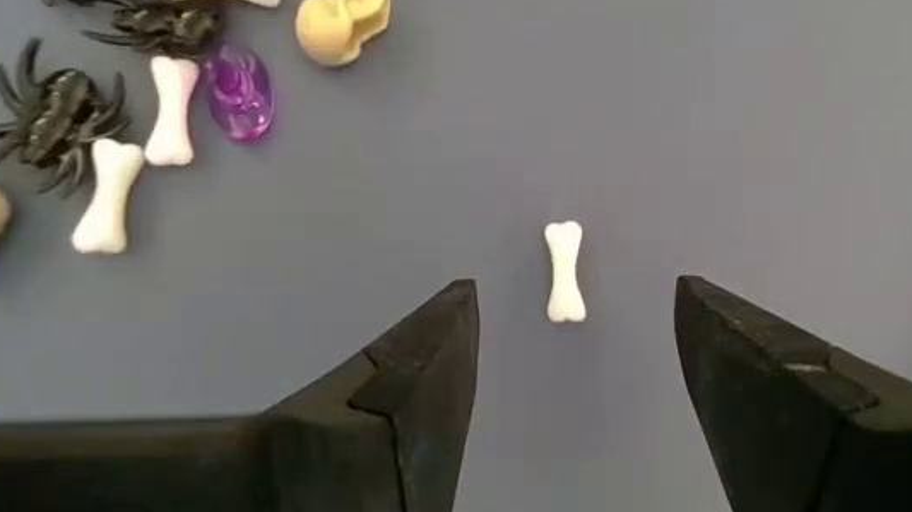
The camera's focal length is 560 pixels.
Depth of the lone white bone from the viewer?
140 millimeters
